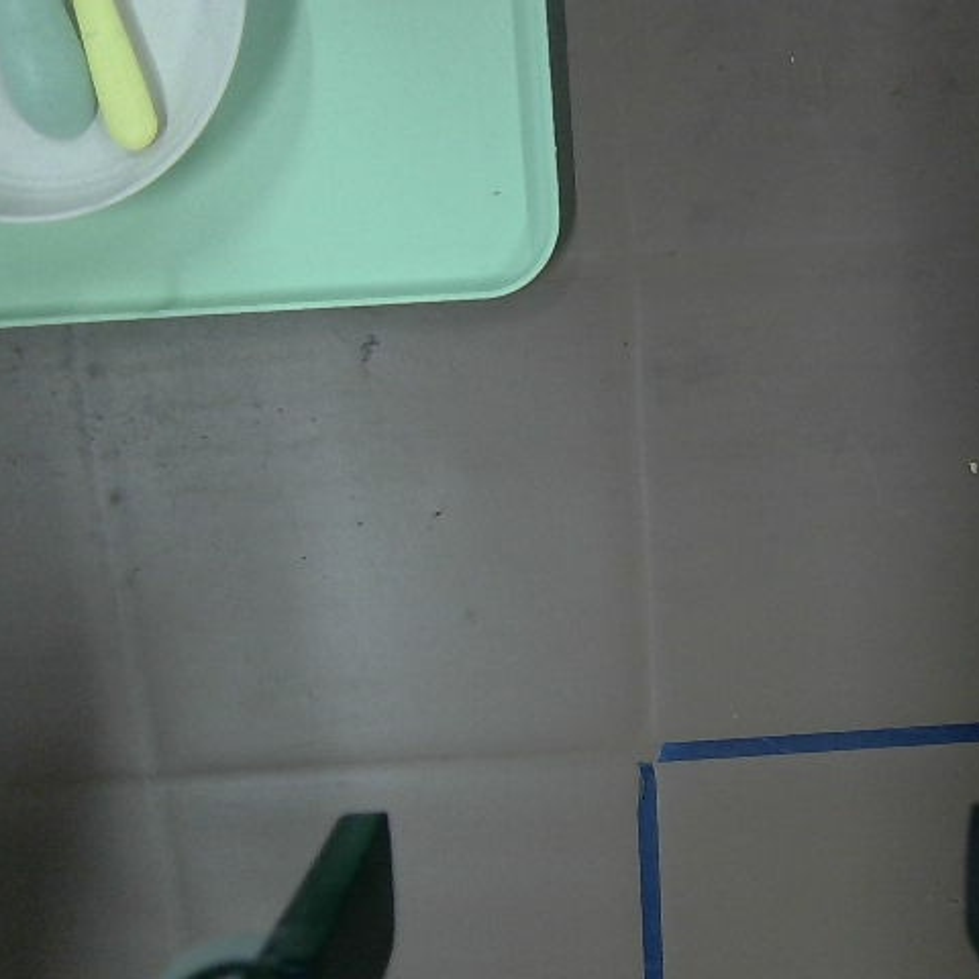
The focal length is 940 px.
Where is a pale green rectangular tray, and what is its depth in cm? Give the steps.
Pixel: (370, 164)
Opposite edges: (241, 54), (256, 309)
Size in pixels = √((256 - 241)² + (309 - 54)²) = 255 px
Physical size ≈ 10.7 cm
Distance = focal length · physical size / size in pixels = 940 · 10.7 / 255 = 39.4 cm
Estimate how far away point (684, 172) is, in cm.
41.7
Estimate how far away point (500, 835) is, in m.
0.482
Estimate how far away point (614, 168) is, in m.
0.416
